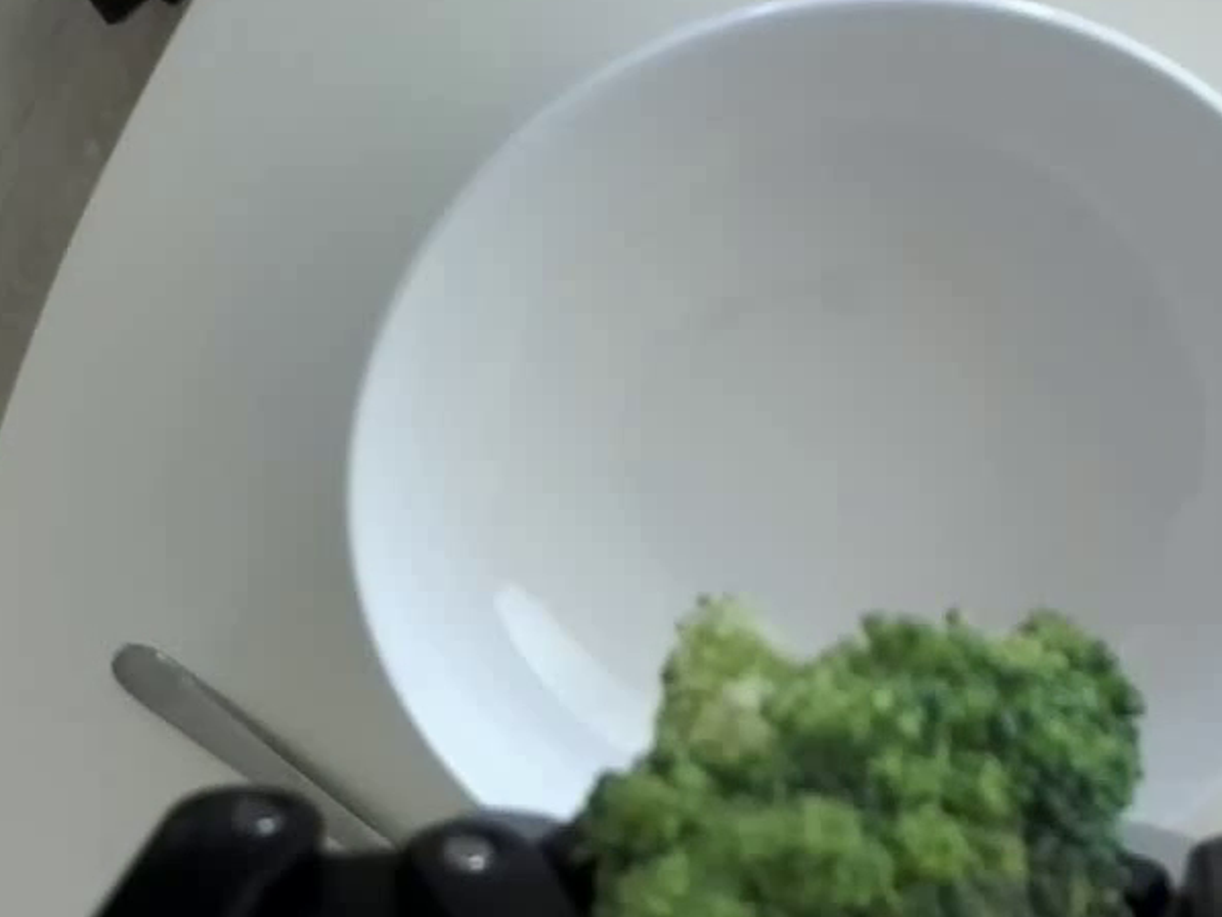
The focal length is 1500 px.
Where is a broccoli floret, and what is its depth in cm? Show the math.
Pixel: (848, 840)
Edge pixels: (581, 842), (1115, 861)
Apparent size = √((1115 - 581)² + (861 - 842)²) = 534 px
Physical size ≈ 4.4 cm
Depth = focal length × physical size / apparent size = 1500 × 4.4 / 534 = 12.4 cm
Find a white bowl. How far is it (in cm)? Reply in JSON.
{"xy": [877, 324], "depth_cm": 30.7}
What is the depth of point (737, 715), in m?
0.135
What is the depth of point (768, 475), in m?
0.322
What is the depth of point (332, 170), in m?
0.316
